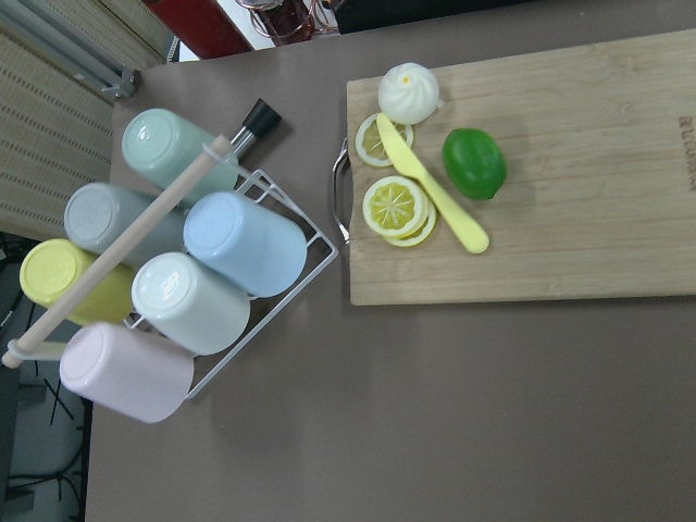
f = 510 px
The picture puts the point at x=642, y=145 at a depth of 0.42 m.
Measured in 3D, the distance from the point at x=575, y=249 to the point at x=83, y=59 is 0.51 m.
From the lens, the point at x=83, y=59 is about 0.52 m away.
